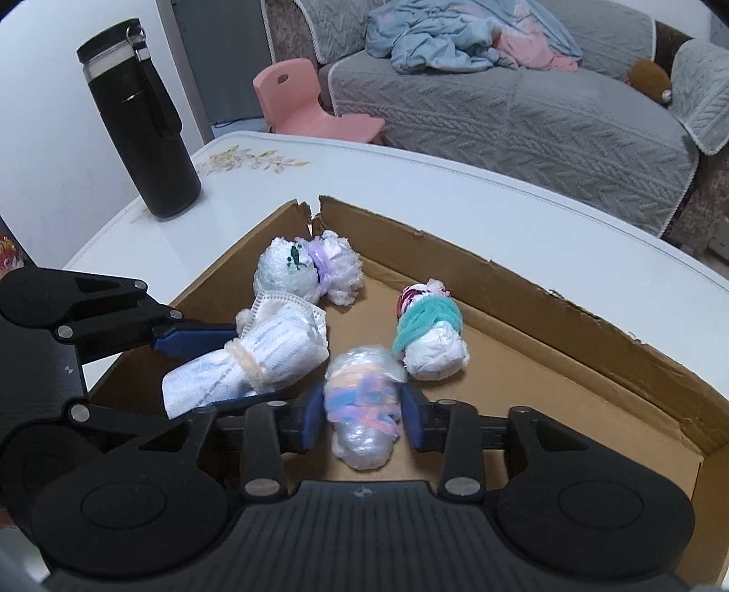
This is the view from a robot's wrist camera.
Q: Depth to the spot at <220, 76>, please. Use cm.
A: The camera is 143.2 centimetres from the spot at <220, 76>.
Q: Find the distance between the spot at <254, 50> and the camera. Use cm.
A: Looks like 126.4 centimetres.
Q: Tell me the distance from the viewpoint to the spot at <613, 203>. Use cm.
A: Somewhere near 70.5 centimetres.
